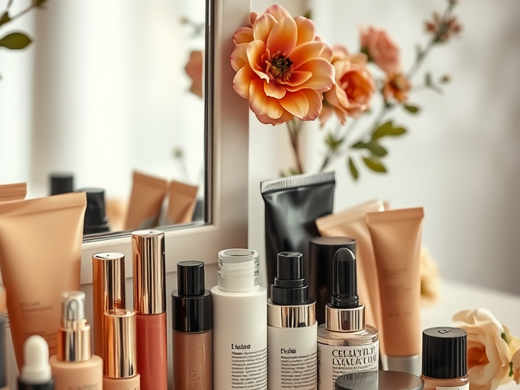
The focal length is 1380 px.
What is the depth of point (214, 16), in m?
0.970
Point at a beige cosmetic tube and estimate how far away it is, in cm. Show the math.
Pixel: (39, 262)
Endpoints: (20, 369), (44, 197)
Size in the image = √((44 − 20)² + (369 − 197)²) = 174 px
Real size ≈ 11.0 cm
Depth = focal length × real size / size in the image = 1380 × 11.0 / 174 = 87.2 cm
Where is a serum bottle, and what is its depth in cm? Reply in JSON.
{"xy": [238, 333], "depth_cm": 89.3}
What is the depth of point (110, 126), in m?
1.186
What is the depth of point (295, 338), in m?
0.904
